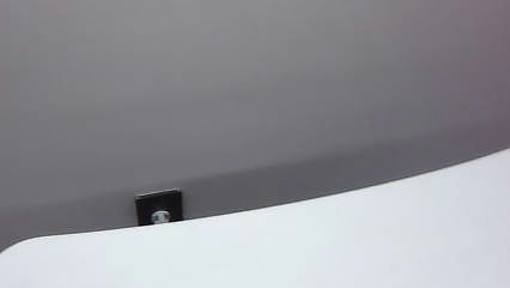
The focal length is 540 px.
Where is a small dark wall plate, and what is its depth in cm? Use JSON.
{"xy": [168, 201], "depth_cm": 102.1}
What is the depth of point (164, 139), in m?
0.931
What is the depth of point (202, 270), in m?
0.516
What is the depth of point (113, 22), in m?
0.781
